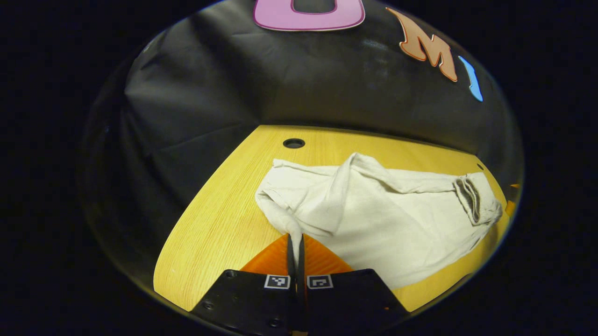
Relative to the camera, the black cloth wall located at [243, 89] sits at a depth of 34.2 centimeters.
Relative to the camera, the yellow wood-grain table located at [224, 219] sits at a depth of 19.6 centimeters.
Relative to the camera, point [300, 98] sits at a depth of 37.4 centimeters.
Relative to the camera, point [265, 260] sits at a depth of 8.8 centimeters.
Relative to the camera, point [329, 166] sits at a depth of 27.6 centimeters.
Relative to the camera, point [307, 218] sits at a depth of 18.2 centimeters.
